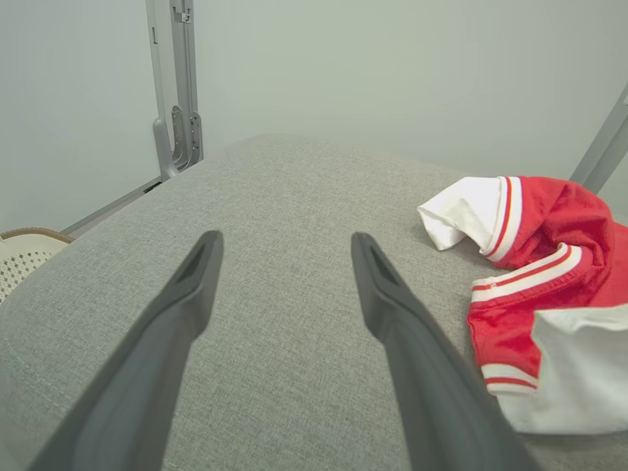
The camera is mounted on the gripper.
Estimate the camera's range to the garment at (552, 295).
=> The garment at (552, 295) sits about 24.9 cm away.
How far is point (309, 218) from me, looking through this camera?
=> Somewhere near 32.6 cm.
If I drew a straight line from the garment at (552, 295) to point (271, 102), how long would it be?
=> Somewhere around 75.3 cm.
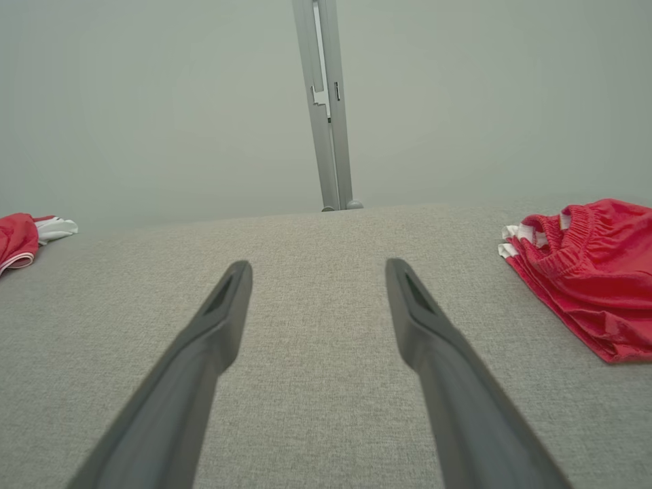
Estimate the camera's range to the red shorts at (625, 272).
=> The red shorts at (625, 272) sits about 23.3 cm away.
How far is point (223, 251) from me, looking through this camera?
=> Somewhere near 40.0 cm.
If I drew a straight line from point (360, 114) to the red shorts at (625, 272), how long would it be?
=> Somewhere around 56.9 cm.
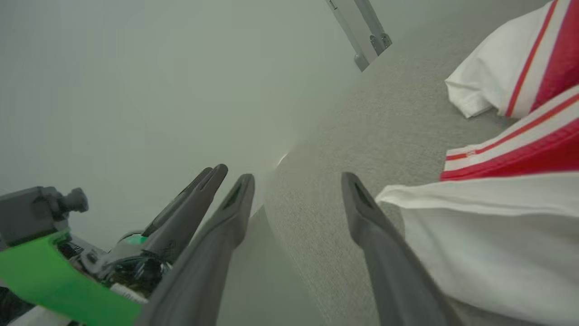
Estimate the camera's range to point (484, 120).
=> Point (484, 120) sits about 20.3 cm away.
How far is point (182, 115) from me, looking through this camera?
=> Somewhere near 73.0 cm.
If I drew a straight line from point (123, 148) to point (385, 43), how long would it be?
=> Somewhere around 102.3 cm.
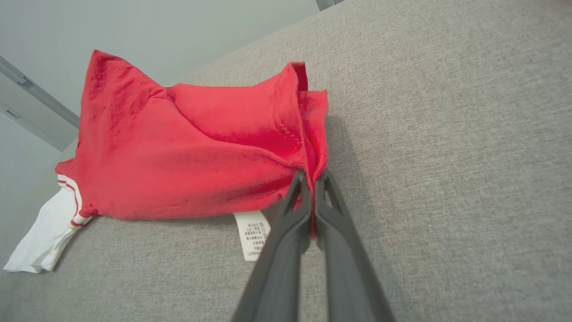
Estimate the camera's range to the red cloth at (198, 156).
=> The red cloth at (198, 156) sits about 19.0 cm away.
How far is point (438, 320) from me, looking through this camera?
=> Somewhere near 9.9 cm.
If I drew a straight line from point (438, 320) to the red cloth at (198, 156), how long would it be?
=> Somewhere around 16.6 cm.
